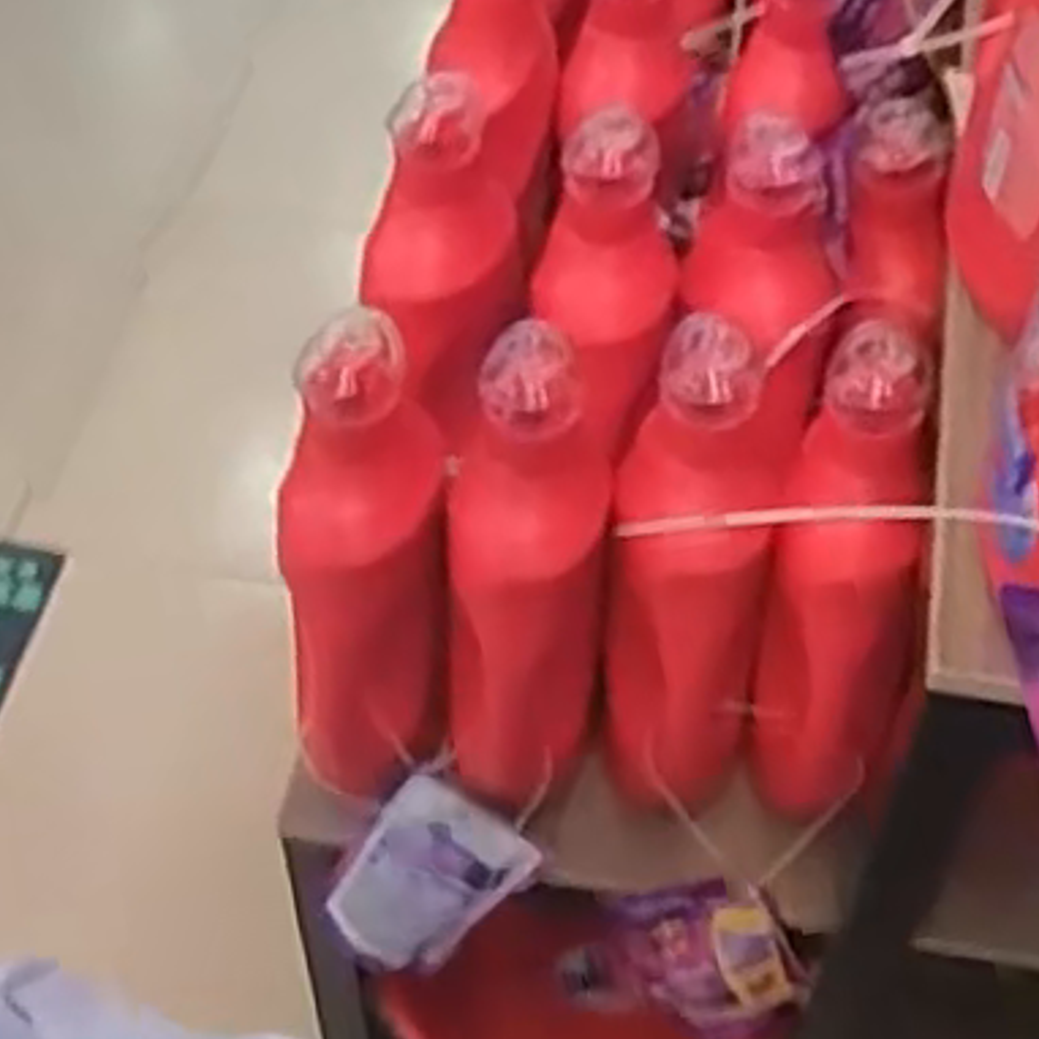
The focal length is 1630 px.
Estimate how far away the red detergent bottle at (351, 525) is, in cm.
92.5
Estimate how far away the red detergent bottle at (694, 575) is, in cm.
92.5
